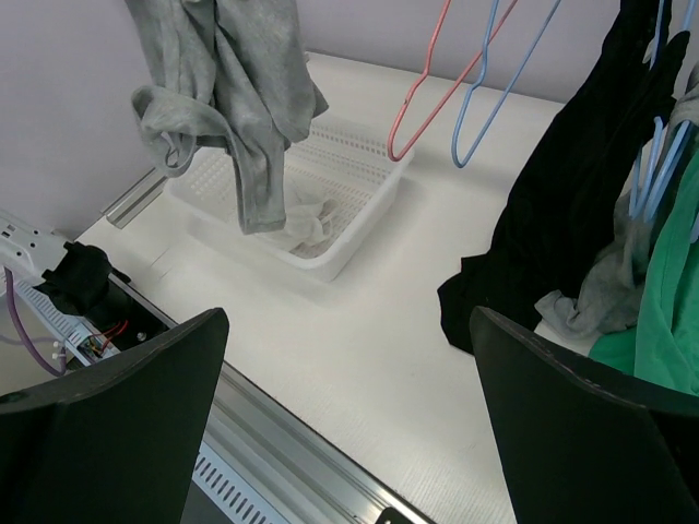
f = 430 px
(1) left or right of the gripper, the green garment seen at (659, 352)?
Solution: right
(2) How much more forward travel do the fingers need to be level with the green garment seen at (659, 352) in centimetres?
Solution: 6.6
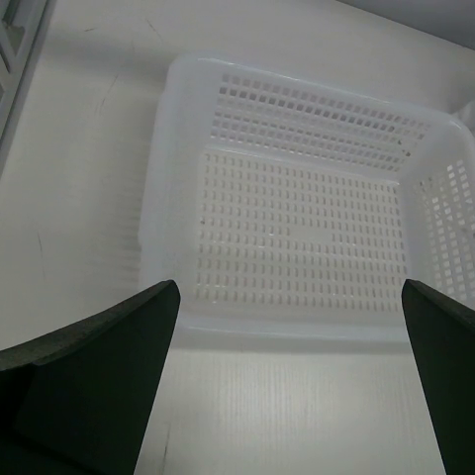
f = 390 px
(3) How much more forward travel do the fingers need to be level with the basket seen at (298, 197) in centimetres?
Solution: 25.1
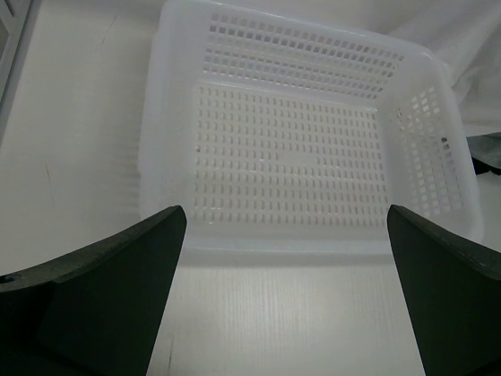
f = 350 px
(4) How much more forward travel do the fingers need to be level with the basket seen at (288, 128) in centimetres?
Solution: 25.0
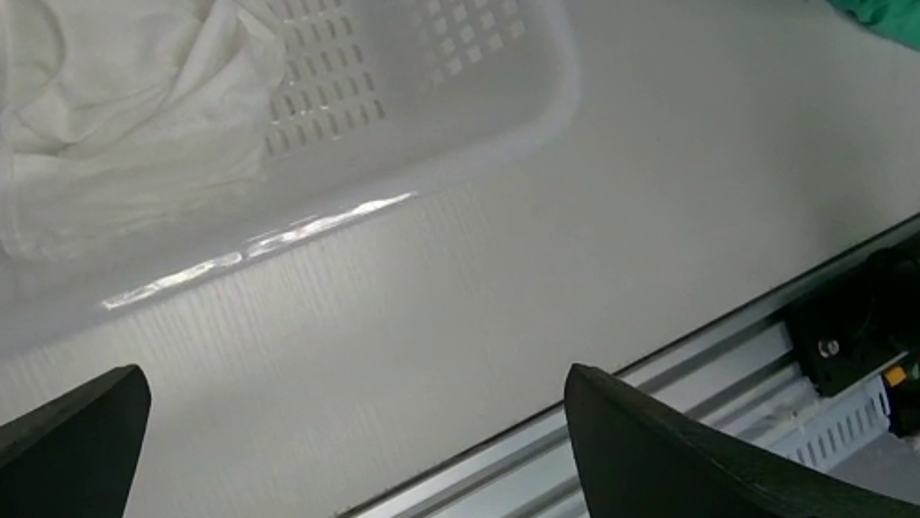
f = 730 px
(5) How much more forward travel do the fingers need to be level with the white cloth seen at (69, 43) in centimetres?
Solution: 16.9
